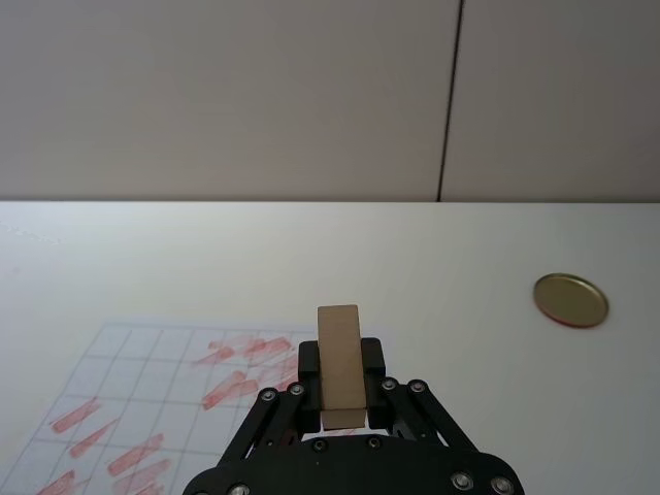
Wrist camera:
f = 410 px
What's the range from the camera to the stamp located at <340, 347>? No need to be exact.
Its depth is about 17 centimetres.
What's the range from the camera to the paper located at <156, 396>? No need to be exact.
Its depth is about 35 centimetres.
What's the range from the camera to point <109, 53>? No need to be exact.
Its depth is about 42 centimetres.
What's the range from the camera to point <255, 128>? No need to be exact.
Its depth is about 46 centimetres.
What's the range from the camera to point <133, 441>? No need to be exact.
Its depth is about 32 centimetres.
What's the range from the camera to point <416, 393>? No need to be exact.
Its depth is about 14 centimetres.
